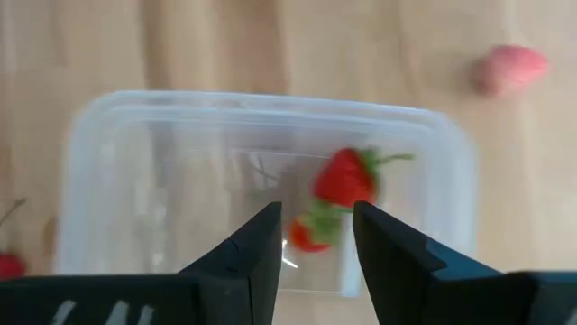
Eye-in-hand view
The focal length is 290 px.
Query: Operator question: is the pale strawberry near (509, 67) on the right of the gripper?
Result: yes
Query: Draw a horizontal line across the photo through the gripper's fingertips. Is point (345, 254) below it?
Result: yes
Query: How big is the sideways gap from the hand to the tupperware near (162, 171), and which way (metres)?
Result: 0.09 m to the left
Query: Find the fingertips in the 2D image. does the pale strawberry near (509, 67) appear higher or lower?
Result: higher
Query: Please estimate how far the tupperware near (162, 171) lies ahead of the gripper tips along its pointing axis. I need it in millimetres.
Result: 63 mm
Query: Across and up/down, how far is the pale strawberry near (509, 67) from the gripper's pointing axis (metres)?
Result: 0.10 m to the right, 0.05 m up
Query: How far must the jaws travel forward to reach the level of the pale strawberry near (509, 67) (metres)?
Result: 0.06 m
